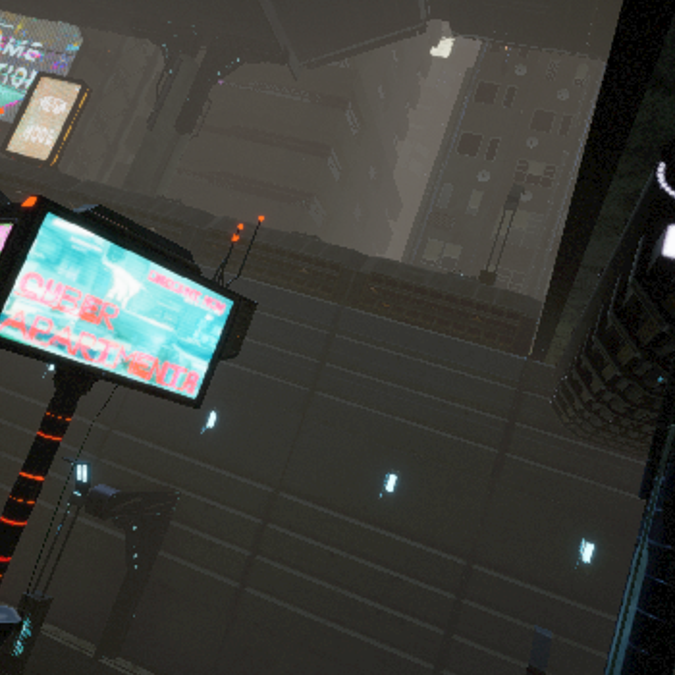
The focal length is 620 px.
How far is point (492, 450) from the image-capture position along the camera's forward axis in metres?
17.3

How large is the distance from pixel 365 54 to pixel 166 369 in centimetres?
3544

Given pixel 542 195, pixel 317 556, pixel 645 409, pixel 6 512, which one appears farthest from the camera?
pixel 542 195

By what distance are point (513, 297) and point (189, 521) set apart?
12071 mm

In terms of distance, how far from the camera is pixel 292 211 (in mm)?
32955

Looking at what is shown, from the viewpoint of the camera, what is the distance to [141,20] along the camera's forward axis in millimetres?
29149

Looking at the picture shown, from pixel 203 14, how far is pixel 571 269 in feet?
76.3

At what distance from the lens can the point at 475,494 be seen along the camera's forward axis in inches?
683

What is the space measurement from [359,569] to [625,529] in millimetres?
7406

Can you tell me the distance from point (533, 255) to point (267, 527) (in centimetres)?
1848

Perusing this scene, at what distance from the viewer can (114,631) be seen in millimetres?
18435

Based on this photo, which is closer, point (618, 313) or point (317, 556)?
point (618, 313)

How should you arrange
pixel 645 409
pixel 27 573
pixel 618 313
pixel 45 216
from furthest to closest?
pixel 27 573, pixel 645 409, pixel 618 313, pixel 45 216

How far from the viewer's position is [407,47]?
1758 inches

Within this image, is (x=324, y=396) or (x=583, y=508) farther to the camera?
(x=324, y=396)

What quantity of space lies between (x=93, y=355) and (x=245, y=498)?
41.8ft

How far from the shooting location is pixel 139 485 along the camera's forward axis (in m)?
18.1

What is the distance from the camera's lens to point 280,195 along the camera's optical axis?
34894mm

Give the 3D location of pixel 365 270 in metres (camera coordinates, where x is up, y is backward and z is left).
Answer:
(2.19, -20.29, -0.98)

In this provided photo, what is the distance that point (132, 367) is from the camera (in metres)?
7.21

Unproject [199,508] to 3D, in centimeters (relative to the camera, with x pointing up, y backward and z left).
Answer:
(-515, -1909, 409)

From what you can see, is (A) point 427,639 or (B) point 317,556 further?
(B) point 317,556

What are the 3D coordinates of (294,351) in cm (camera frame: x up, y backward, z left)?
(-45, -1975, 131)
